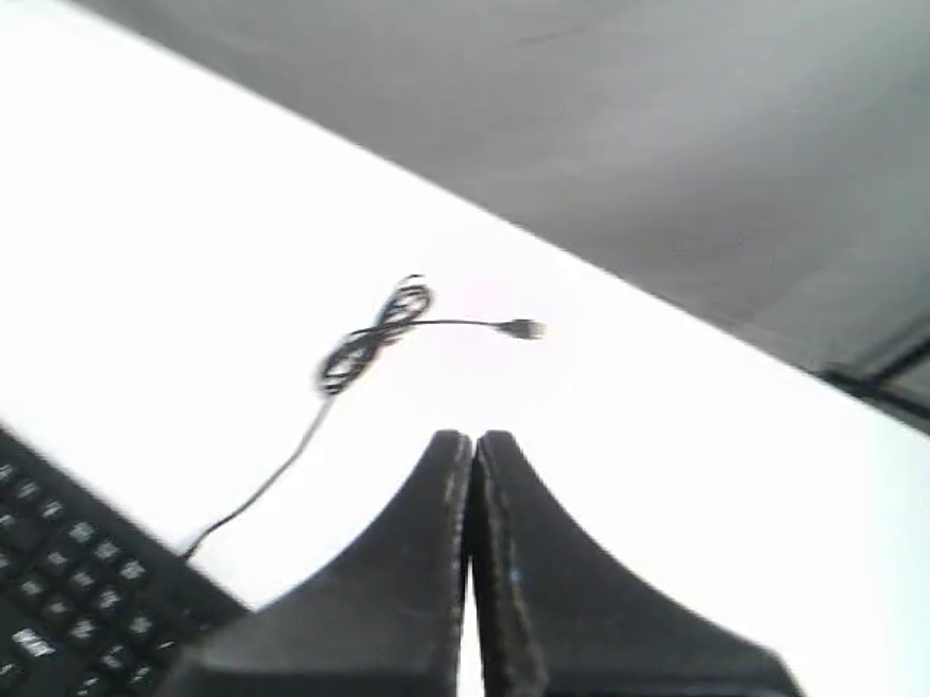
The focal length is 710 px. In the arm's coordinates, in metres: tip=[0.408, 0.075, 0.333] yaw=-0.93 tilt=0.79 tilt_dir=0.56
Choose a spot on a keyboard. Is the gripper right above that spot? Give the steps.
Keyboard: pixel (102, 609)
Where the gripper would land: (405, 617)
Offset right in the image: about -0.167 m
Offset up in the image: about 0.002 m
Image right, in the arm's axes = (cos(yaw), sin(yaw)) = (cos(-0.93), sin(-0.93)) = (0.598, -0.802)
Image up, in the arm's axes = (-sin(yaw), cos(yaw)) = (0.802, 0.598)
Move = offset right * image right + offset up * image up = -0.167 * (0.598, -0.802) + 0.002 * (0.802, 0.598) = (-0.098, 0.135) m
Target = tip + move = (0.408, 0.075) + (-0.098, 0.135) = (0.310, 0.210) m
Length of the move = sqrt((-0.098)^2 + 0.135^2) = 0.167 m
Lined up (within 0.02 m)? 0.167 >= 0.02, so no
